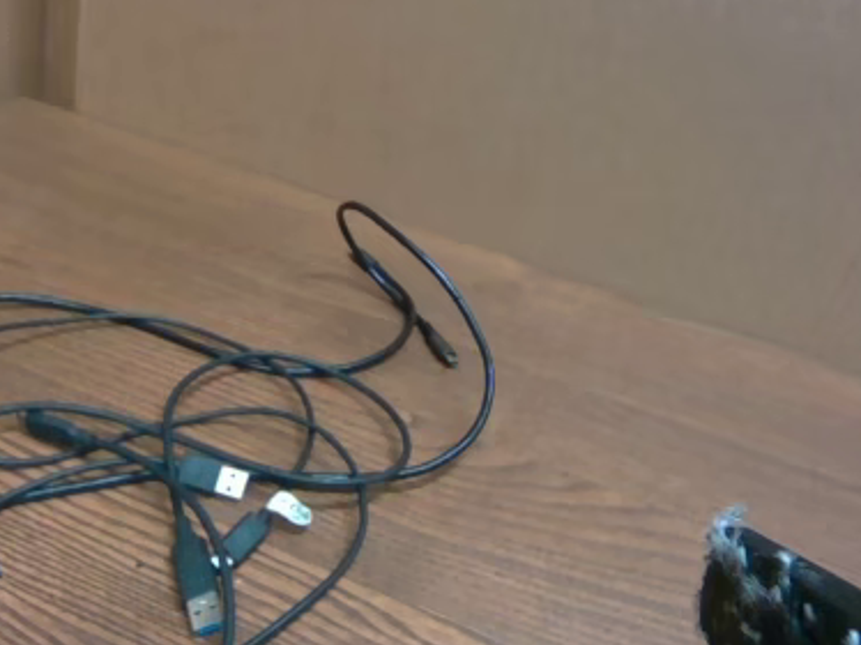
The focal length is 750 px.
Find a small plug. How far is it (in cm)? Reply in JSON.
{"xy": [206, 475], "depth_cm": 33.1}
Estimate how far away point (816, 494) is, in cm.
42.5
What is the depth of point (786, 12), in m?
0.498
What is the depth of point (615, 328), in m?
0.555
